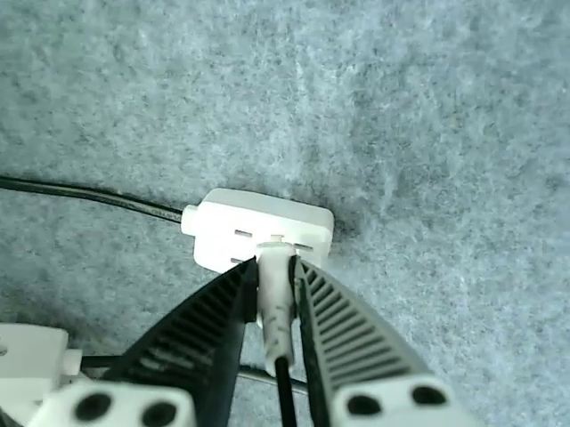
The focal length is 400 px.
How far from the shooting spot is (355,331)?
0.096 meters

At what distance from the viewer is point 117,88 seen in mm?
158

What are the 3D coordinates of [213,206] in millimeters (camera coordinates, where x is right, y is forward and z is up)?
(-27, 152, 3)

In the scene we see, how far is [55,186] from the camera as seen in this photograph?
0.178 meters

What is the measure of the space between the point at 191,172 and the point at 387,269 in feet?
0.293

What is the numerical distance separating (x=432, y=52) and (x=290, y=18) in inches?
1.90

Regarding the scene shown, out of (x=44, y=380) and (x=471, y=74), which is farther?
(x=44, y=380)

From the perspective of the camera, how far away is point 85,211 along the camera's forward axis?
18.3cm

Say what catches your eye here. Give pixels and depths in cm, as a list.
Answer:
- outlet block [259, 227]: 15.0 cm
- plug [277, 294]: 12.5 cm

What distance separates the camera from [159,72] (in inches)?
5.98

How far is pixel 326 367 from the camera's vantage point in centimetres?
8.7

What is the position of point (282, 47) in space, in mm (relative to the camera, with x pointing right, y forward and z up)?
(-1, 140, 58)

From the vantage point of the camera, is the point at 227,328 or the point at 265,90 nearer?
the point at 227,328

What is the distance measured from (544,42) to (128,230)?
17.3 cm

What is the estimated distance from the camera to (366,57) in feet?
0.445

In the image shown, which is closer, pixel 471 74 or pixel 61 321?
pixel 471 74

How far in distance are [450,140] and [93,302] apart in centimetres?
18.0

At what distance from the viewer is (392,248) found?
16.0 centimetres
